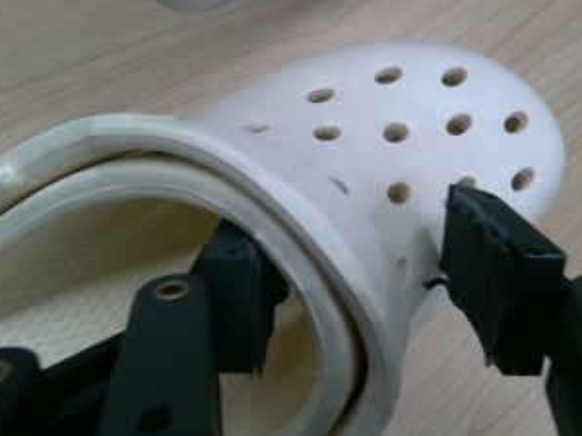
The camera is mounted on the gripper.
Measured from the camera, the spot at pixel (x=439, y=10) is 21.8 centimeters away.
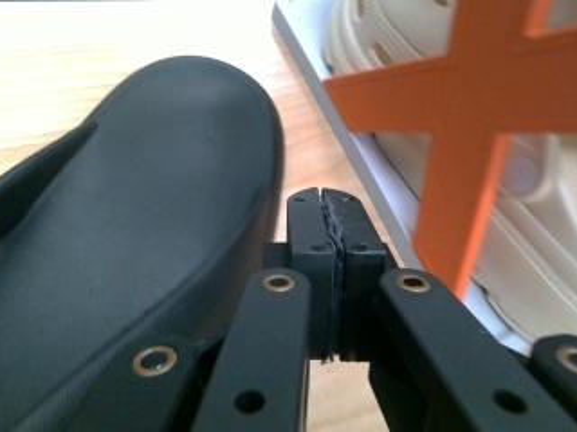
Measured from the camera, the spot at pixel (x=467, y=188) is 15.9 centimeters away.
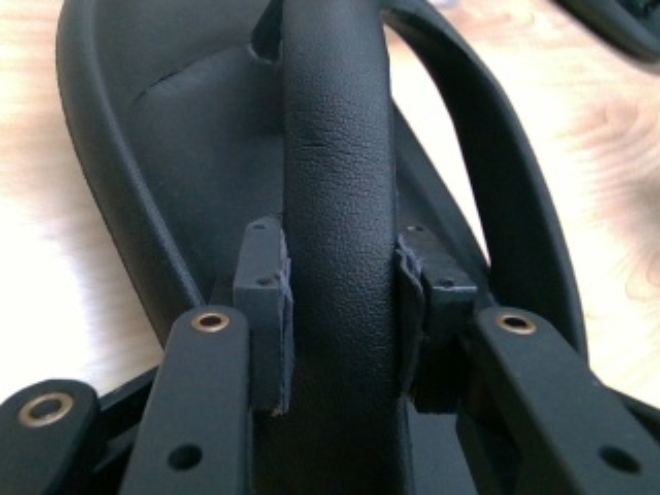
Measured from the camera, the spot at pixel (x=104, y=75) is 10.1 centimeters away.
